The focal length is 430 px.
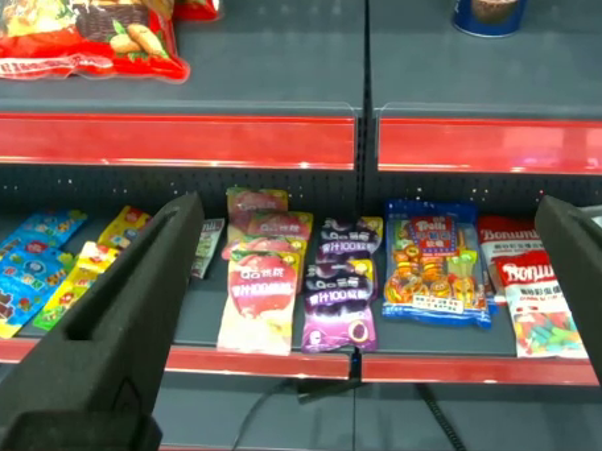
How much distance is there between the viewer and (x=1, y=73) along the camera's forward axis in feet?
1.338

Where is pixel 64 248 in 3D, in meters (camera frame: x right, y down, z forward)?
(-0.435, 0.044, 0.838)

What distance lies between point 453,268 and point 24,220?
2.637 ft

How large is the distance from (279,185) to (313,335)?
296 millimetres

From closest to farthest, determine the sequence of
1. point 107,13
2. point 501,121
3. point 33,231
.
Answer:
point 501,121
point 107,13
point 33,231

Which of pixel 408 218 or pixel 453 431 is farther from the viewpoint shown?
pixel 453 431

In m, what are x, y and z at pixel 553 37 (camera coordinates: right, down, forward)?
(0.245, -0.182, 0.398)

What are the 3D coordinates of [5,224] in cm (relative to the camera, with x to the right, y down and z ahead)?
(-58.6, -0.1, 91.6)

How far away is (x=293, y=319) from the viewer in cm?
66.2

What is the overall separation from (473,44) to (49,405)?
1.424 ft

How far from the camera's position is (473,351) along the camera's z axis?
1.987 ft

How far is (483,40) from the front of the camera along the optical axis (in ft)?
1.322

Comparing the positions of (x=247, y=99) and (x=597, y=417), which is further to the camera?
(x=597, y=417)

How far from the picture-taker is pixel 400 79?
0.359 metres

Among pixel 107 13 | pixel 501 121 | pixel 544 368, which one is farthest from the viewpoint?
pixel 544 368

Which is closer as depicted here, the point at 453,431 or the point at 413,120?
the point at 413,120

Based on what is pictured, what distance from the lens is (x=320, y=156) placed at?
0.342m

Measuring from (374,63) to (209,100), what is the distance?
0.484 ft

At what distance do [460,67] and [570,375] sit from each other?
0.501m

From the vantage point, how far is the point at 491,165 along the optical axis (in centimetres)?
32.5

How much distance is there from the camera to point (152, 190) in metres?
0.862

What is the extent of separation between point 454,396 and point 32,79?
92.2cm

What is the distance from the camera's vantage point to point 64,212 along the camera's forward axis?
0.891 metres
